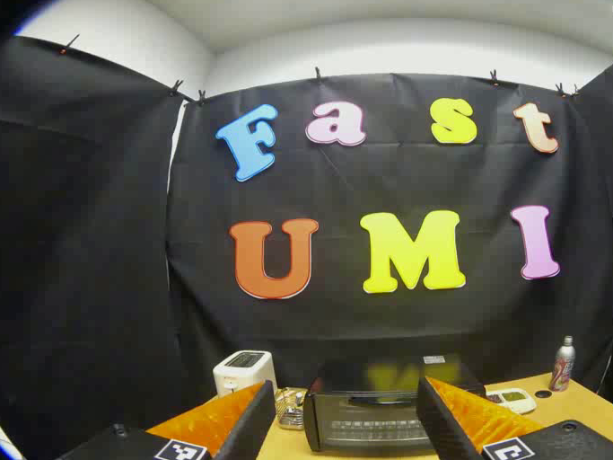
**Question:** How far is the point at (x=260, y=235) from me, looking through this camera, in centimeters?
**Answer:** Estimated at 94.1 cm.

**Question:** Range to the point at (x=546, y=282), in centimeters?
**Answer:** Its depth is about 68.6 cm.

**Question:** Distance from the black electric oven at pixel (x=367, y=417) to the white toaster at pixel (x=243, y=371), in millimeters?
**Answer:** Approximately 314 mm.

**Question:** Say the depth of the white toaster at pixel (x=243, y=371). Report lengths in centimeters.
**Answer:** Roughly 57.2 cm.

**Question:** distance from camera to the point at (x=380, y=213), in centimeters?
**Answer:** Depth: 90.8 cm.

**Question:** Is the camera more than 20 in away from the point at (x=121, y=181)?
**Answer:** yes

